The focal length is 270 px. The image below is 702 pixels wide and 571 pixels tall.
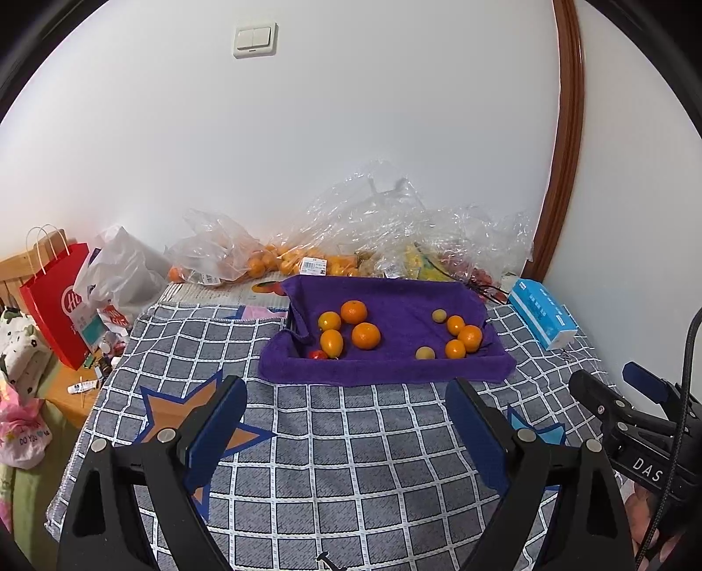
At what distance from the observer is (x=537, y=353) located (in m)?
0.394

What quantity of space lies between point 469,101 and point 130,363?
0.820 meters

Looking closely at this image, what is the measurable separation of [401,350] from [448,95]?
54.4 cm

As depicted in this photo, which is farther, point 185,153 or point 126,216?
point 126,216

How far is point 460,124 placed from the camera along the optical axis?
18.41 inches

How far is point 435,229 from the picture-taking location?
505 millimetres

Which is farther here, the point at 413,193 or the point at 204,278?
the point at 413,193

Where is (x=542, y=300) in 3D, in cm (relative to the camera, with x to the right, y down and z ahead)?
(38.7, -0.9, 43.1)

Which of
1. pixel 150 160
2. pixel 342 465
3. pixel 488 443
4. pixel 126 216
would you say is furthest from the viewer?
pixel 126 216

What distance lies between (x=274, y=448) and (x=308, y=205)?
44.1cm

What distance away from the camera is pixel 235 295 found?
1.570 feet

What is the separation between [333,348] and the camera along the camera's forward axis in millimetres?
364

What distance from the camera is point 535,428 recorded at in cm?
27.9

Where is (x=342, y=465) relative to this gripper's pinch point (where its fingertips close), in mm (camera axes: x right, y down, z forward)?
(-4, 133, 117)

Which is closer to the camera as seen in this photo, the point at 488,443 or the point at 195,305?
the point at 488,443

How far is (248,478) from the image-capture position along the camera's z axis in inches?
8.69

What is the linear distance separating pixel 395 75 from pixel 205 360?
0.634 m

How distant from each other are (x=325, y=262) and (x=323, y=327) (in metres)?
0.172

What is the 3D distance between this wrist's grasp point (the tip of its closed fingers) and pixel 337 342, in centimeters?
23.9

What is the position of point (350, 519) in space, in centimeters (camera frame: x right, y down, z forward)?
(0.4, 20.3, 19.7)

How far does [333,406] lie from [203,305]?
0.294m

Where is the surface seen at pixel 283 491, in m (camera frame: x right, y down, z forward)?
(-0.062, 0.182, 0.214)

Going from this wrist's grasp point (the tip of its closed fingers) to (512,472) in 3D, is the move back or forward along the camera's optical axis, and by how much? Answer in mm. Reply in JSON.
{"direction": "back", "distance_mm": 74}

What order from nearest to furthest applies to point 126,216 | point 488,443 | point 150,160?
1. point 488,443
2. point 150,160
3. point 126,216

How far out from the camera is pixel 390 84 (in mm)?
413

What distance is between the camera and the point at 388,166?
524 mm

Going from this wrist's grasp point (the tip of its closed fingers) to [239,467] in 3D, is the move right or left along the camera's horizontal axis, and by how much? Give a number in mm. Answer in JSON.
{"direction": "left", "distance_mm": 111}
